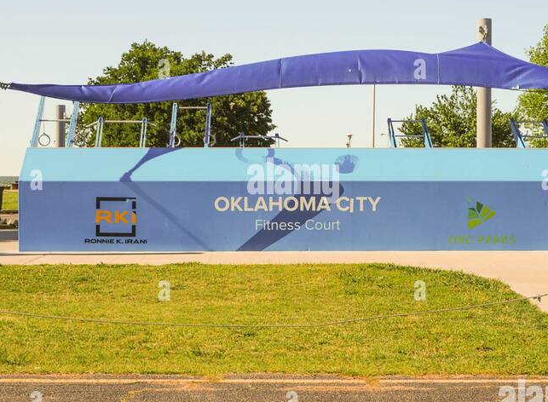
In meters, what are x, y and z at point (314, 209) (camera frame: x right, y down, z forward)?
(1.10, 0.24, 23.33)

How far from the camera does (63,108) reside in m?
32.9

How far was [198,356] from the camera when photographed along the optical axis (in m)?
10.8

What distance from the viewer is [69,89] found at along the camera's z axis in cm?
2444

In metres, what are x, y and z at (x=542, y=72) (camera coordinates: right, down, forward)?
(7.30, -3.48, 23.65)

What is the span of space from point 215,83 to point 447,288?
32.9 feet

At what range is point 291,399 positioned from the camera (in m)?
8.58

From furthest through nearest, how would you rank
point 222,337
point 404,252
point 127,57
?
1. point 127,57
2. point 404,252
3. point 222,337

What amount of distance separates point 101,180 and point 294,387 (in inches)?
594

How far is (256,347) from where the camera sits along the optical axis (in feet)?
37.2

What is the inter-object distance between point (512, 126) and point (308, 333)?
14.6 meters

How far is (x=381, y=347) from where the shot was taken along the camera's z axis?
11.4 m

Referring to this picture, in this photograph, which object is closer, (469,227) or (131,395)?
(131,395)

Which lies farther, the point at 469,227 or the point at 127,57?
the point at 127,57

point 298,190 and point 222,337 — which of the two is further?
point 298,190

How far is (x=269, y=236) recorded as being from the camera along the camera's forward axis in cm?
2334

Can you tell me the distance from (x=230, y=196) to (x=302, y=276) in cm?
585

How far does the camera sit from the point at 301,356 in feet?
35.3

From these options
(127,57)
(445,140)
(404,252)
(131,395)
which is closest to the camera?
(131,395)

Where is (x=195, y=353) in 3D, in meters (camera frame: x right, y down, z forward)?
(-0.99, 1.92, 11.00)

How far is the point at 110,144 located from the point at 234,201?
4723cm

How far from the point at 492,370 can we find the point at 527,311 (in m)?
4.38

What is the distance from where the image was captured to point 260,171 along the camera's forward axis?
77.1 feet
